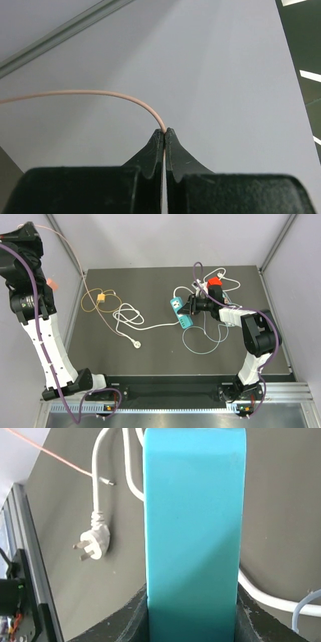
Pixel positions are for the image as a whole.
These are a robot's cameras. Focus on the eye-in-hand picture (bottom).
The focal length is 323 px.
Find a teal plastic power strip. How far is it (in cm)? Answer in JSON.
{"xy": [195, 510], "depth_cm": 9.8}
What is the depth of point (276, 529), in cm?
23.9
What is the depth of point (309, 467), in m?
0.229
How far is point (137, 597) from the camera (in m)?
0.119
